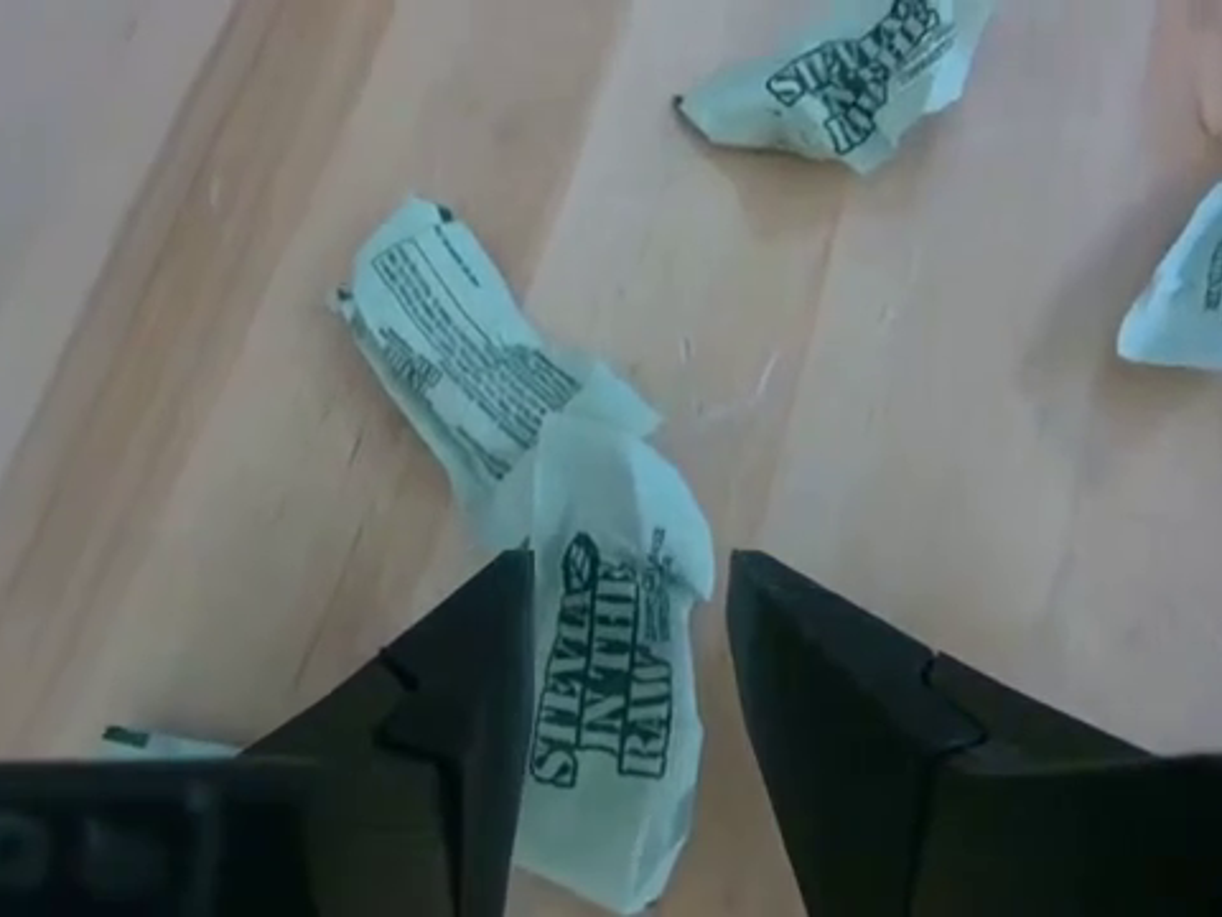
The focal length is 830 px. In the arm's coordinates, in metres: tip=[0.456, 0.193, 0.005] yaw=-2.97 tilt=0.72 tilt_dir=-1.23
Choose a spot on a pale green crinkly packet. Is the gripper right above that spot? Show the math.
Pale green crinkly packet: pixel (607, 668)
Where the gripper would land: (653, 594)
Offset right in the image ≈ -0.006 m
Offset up in the image ≈ -0.009 m
Image right, in the arm's axes = (cos(yaw), sin(yaw)) = (cos(-2.97), sin(-2.97)) = (-0.985, -0.171)
Image up, in the arm's axes = (-sin(yaw), cos(yaw)) = (0.171, -0.985)
Move = offset right * image right + offset up * image up = -0.006 * (-0.985, -0.171) + (-0.009) * (0.171, -0.985) = (0.004, 0.010) m
Goal = tip + move = (0.456, 0.193) + (0.004, 0.010) = (0.460, 0.203) m
Length of the move = sqrt(0.004^2 + 0.010^2) = 0.011 m
Lined up (within 0.02 m)? 0.011 < 0.02, so yes
